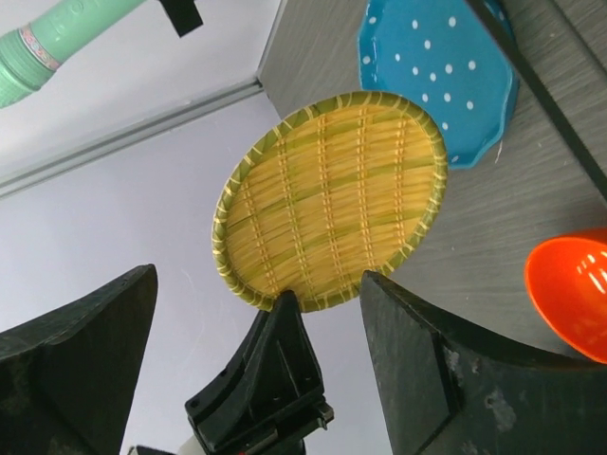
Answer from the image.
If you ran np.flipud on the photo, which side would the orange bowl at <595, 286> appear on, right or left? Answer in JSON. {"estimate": "right"}
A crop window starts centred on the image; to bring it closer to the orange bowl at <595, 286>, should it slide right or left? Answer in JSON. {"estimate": "right"}
